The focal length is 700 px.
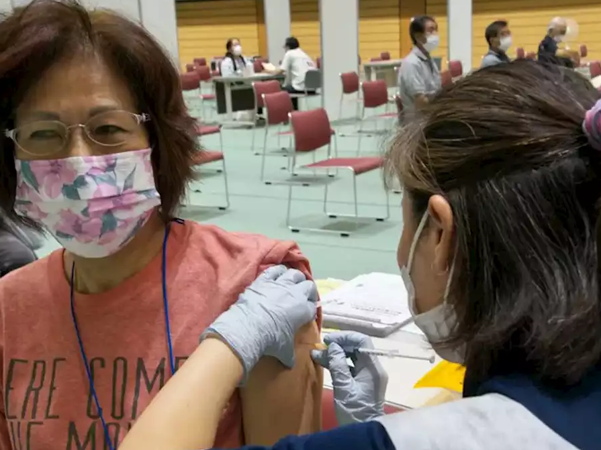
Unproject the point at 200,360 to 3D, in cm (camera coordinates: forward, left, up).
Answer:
(98, 14, -19)

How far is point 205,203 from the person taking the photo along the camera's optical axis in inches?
236

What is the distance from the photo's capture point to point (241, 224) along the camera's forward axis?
5.24 m

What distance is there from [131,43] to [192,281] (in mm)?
407

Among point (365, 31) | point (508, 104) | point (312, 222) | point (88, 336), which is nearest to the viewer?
point (508, 104)

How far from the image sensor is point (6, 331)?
3.88ft

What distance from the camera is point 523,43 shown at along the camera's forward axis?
14.0m

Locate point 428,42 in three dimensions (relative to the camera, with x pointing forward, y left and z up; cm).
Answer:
(628, -117, 166)

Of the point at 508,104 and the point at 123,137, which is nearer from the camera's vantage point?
the point at 508,104

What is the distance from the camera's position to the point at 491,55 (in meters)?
5.58

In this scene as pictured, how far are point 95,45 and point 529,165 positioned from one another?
0.73 meters

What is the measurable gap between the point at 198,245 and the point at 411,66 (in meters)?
5.02

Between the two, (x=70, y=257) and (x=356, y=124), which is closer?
(x=70, y=257)

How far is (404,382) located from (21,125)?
0.95 metres

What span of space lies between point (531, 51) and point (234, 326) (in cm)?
1383

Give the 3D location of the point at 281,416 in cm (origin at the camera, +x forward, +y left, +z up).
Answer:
(116, 3, -32)

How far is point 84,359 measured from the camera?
1.16 meters

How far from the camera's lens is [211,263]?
1212 mm

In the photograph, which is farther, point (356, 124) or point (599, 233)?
point (356, 124)

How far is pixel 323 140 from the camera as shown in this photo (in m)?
5.39

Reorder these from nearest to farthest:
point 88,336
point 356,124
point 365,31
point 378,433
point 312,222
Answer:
point 378,433
point 88,336
point 312,222
point 356,124
point 365,31

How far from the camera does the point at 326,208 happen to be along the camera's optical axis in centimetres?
565

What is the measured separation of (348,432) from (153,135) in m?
0.75
